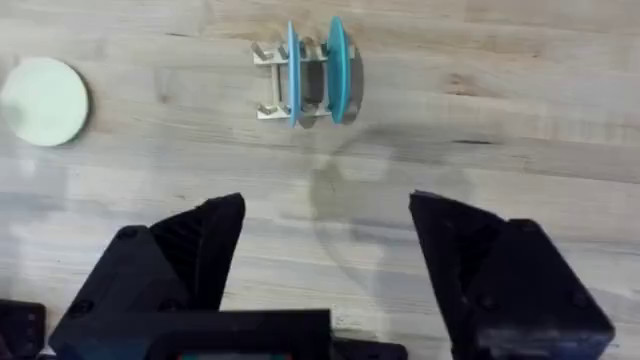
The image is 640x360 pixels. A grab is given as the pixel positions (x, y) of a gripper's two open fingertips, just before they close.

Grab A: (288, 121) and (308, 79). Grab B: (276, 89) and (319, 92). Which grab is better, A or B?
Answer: B

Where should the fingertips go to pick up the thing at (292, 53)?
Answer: [[283, 77], [311, 77]]

